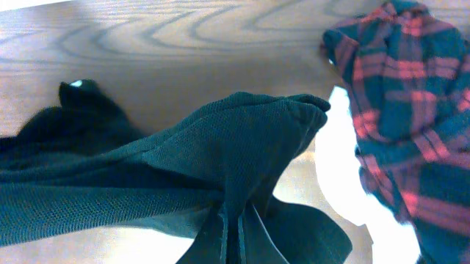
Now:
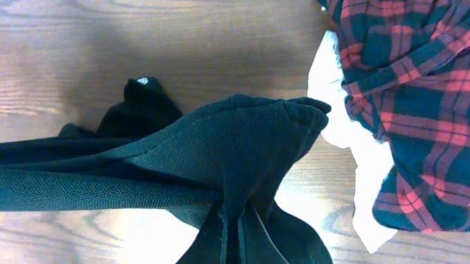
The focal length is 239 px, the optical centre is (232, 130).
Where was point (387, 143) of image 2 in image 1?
[411, 226]
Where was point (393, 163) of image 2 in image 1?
[421, 255]
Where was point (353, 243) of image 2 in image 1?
out of view
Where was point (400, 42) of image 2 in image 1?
[423, 111]
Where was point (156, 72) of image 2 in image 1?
[146, 126]
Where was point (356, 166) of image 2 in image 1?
[372, 243]
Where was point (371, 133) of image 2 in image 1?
[392, 212]
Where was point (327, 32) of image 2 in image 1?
[336, 88]
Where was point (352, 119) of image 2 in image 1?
[367, 192]
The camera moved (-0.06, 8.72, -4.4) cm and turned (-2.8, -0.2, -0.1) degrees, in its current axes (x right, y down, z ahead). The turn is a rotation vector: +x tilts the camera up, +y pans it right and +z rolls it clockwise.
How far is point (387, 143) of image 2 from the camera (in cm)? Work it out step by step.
Match in image 1: (411, 226)
Lens distortion: small
With the camera's turn undone = (411, 226) rotated by (2.8, 0.2, 0.1) degrees = (409, 213)
Shift in y = 213 − 143 = 70 px
Pixels from centre = 213 − 130 = 83 px
Depth = (focal length × move down − pixels from centre × move ahead) ÷ shift = (239 × 8.72 − 83 × (-4.4)) ÷ 70 = (2084.08 − (-365.2)) ÷ 70 = 2449.28 ÷ 70 = 35.0 cm
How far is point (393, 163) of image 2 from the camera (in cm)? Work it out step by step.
Match in image 1: (421, 255)
Lens distortion: small
With the camera's turn undone = (421, 255) rotated by (2.8, 0.2, 0.1) degrees = (418, 241)
Shift in y = 241 − 163 = 78 px
Pixels from centre = 241 − 130 = 111 px
Depth = (focal length × move down − pixels from centre × move ahead) ÷ shift = (239 × 8.72 − 111 × (-4.4)) ÷ 78 = (2084.08 − (-488.4)) ÷ 78 = 2572.48 ÷ 78 = 33.0 cm
